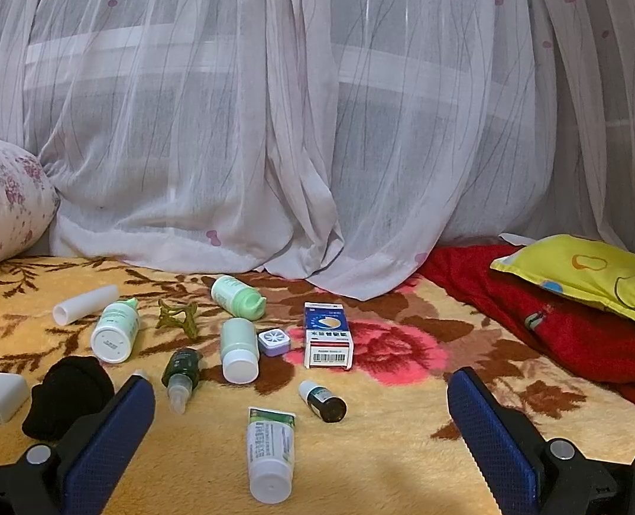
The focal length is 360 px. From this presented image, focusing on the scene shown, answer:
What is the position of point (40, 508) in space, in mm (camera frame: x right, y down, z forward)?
(-53, 48, 42)

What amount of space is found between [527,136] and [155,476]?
83.7cm

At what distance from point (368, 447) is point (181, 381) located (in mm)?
173

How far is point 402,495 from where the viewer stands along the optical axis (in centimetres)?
16.9

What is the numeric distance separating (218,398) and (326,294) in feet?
1.103

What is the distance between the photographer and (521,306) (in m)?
0.499

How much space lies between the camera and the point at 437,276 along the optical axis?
0.689 m

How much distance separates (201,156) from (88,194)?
0.272 metres

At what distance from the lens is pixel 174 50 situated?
599mm

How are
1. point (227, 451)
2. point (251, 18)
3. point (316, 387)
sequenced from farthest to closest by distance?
point (251, 18), point (316, 387), point (227, 451)

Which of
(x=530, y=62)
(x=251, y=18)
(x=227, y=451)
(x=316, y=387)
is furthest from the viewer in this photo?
(x=530, y=62)

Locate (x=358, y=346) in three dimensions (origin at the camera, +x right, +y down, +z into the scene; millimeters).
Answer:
(50, 109, 437)

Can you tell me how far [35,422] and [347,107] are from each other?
69.0 centimetres

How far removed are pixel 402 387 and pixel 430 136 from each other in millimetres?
500

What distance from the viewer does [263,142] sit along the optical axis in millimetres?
618

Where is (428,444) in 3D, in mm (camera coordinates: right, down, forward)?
(81, 132, 226)

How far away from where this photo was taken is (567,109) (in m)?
0.654

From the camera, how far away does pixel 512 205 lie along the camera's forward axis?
699 mm

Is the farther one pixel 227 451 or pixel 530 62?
pixel 530 62

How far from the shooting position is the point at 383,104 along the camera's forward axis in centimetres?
67.4

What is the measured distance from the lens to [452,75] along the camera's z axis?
644 mm

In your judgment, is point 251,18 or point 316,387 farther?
point 251,18

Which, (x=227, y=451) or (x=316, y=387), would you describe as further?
(x=316, y=387)
